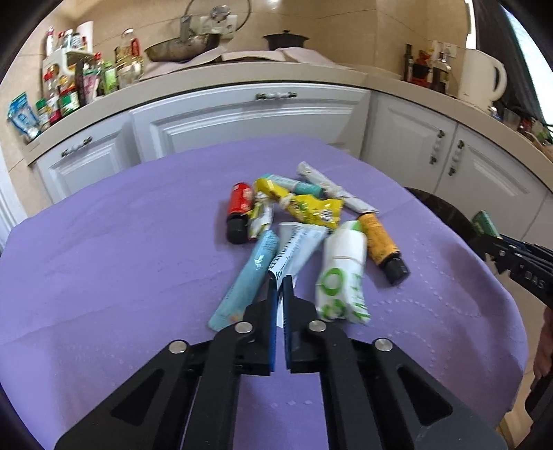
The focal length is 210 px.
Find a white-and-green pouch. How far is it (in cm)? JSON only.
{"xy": [342, 276], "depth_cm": 13.3}
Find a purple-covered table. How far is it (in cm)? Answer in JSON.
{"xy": [103, 259], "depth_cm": 16.6}
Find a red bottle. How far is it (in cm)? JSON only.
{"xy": [239, 204], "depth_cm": 19.7}
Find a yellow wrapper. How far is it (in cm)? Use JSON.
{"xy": [310, 207], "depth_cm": 20.0}
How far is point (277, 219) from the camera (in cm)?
21.1
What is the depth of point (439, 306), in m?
0.133
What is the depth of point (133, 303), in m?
0.136
